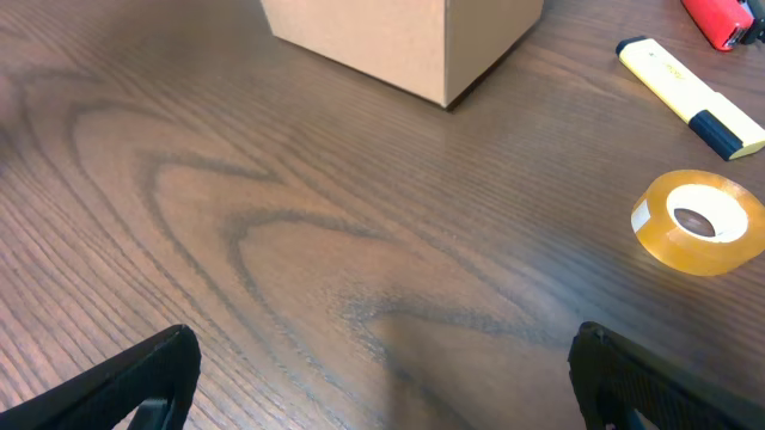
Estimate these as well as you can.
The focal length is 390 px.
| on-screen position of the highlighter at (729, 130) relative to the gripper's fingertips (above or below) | above |
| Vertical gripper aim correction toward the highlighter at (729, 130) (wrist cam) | up |
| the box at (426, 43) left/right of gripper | right |
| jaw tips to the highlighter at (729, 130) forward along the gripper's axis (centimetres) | 16 |
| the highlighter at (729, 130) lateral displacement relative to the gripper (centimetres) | right: 21 |
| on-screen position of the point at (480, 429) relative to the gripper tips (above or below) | below |
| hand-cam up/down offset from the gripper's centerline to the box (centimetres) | up: 7 |
